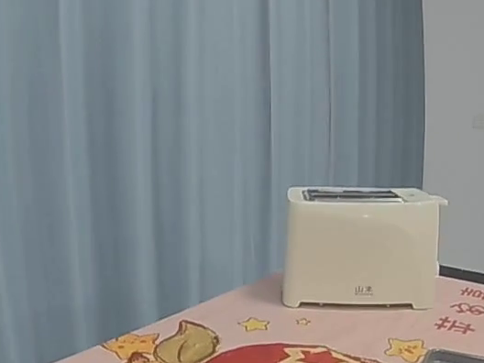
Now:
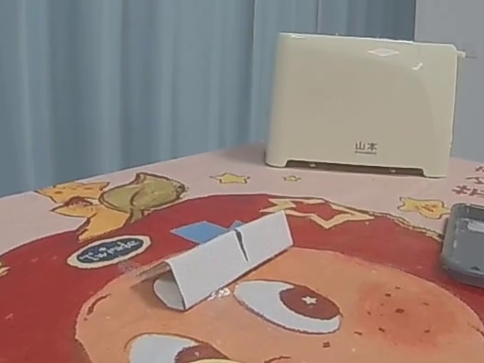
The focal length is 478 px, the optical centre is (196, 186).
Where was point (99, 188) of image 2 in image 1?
[151, 341]
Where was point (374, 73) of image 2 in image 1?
[369, 231]
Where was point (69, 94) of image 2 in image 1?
[108, 214]
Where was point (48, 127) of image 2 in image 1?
[91, 246]
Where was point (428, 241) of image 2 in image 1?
out of view
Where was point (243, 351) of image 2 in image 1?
out of view
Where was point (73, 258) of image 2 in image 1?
out of view
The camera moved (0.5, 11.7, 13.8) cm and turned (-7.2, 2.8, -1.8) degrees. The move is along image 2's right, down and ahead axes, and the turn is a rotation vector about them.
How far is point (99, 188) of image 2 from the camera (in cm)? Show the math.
Same point in image 1: (151, 341)
Lens distortion: too large to triangulate
Depth by eye: about 46.4 cm
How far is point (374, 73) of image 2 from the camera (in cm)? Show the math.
Same point in image 1: (369, 231)
Lens distortion: too large to triangulate
Depth by eye: about 51.9 cm
